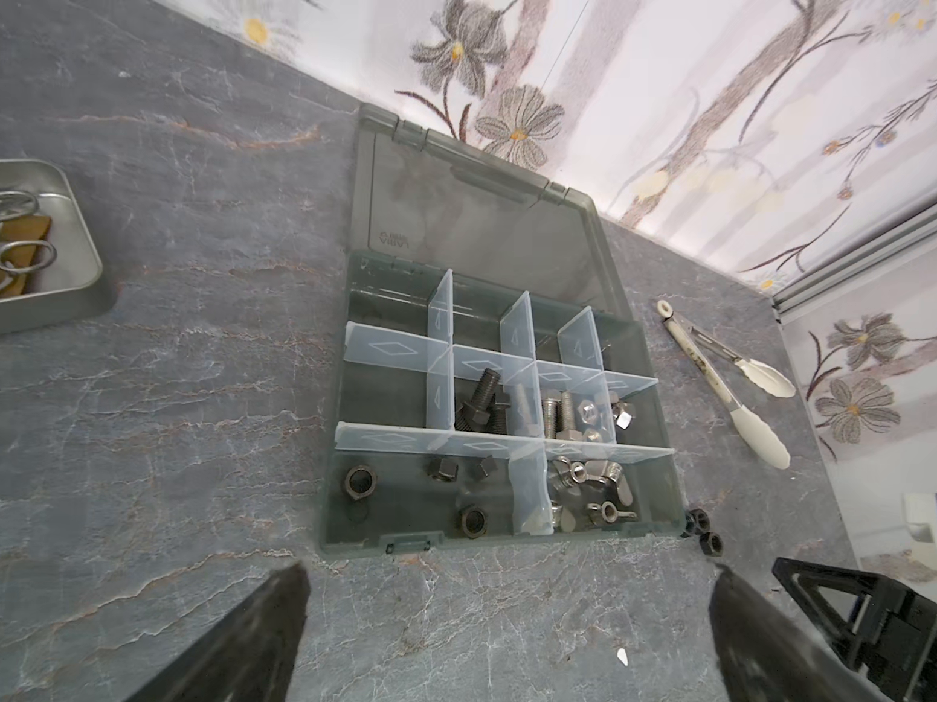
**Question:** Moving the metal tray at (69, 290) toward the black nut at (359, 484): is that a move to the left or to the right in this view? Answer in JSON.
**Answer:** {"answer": "right"}

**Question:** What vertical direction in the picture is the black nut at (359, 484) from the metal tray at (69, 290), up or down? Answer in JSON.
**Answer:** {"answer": "down"}

